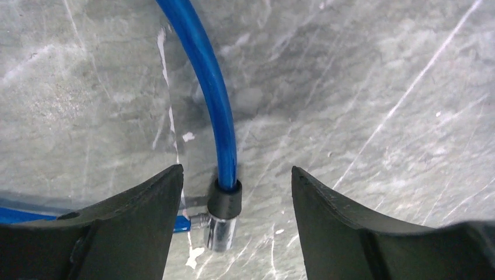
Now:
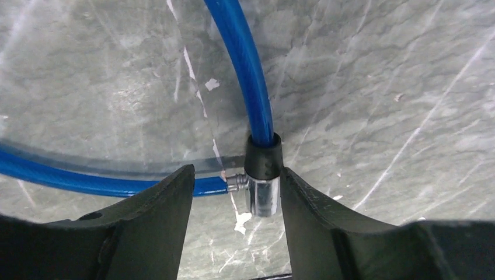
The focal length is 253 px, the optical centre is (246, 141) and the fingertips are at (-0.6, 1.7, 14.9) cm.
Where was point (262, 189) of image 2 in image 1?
[222, 227]
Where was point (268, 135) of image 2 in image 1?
[233, 177]
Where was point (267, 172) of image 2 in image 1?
[229, 212]
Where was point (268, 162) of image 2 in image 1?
[230, 205]
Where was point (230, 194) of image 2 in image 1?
[189, 231]
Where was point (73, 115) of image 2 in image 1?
[44, 155]
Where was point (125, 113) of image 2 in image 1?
[101, 156]
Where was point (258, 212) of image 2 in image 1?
[215, 247]
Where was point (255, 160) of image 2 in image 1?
[219, 200]
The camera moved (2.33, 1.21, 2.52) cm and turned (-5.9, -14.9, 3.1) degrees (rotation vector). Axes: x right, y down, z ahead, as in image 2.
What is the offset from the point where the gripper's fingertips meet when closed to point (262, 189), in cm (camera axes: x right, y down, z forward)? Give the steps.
Same point in image 1: (222, 227)
Lens distortion: small
Corrected for the turn = (222, 227) rotated by (5.9, 14.9, -3.1) degrees = (292, 199)
Disparity in x = 292 − 262 = 30 px
Pixels from centre = 292 − 246 = 46 px
Depth = (focal length × move right − pixels from centre × move ahead) / disparity = (253 × 2.33 − 46 × 2.52) / 30 = (589.49 − 115.92) / 30 = 473.57 / 30 = 15.8 cm
Right of the camera = (x − centre x) × depth / focal length = (262 − 246) × 15.8 / 253 = 1.0 cm
Down from the camera = (y − centre y) × depth / focal length = (189 − 141) × 15.8 / 253 = 3.0 cm
From the fingertips = (right, down, depth) − fingertips = (1.0, 3.0, 15.8) − (-0.6, 1.7, 14.9) = (1.6, 1.3, 0.9) cm
Between the fingers? maybe
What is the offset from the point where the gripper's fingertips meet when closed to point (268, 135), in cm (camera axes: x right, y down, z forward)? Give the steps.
Same point in image 1: (233, 177)
Lens distortion: small
Corrected for the turn = (233, 177) rotated by (5.9, 14.9, -3.1) degrees = (301, 150)
Disparity in x = 301 − 268 = 33 px
Pixels from centre = 301 − 246 = 55 px
Depth = (focal length × move right − pixels from centre × move ahead) / disparity = (253 × 2.33 − 55 × 2.52) / 33 = (589.49 − 138.6) / 33 = 450.89 / 33 = 13.7 cm
Right of the camera = (x − centre x) × depth / focal length = (268 − 246) × 13.7 / 253 = 1.2 cm
Down from the camera = (y − centre y) × depth / focal length = (135 − 141) × 13.7 / 253 = -0.3 cm
From the fingertips = (right, down, depth) − fingertips = (1.2, -0.3, 13.7) − (-0.6, 1.7, 14.9) = (1.8, -2.0, -1.2) cm
Between the fingers? no
